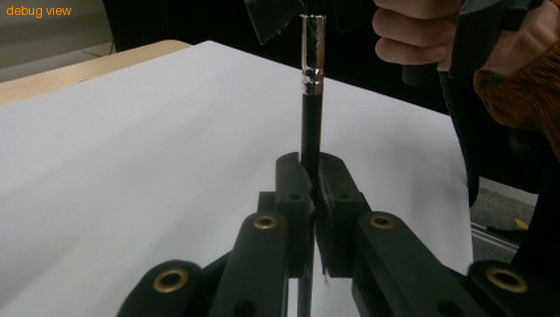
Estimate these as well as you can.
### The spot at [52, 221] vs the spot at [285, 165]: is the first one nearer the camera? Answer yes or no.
No

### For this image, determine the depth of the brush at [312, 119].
I'd estimate 0.092 m.

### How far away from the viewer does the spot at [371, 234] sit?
It's 0.066 m away.

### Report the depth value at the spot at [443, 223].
I'd estimate 0.275 m.

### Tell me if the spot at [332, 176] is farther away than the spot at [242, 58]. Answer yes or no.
No

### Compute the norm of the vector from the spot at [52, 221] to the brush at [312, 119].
Around 0.230 m, point to point.

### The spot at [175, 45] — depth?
Approximately 0.597 m.

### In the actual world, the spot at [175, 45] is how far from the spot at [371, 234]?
Just about 0.636 m.

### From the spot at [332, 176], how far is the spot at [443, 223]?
Roughly 0.239 m in a straight line.

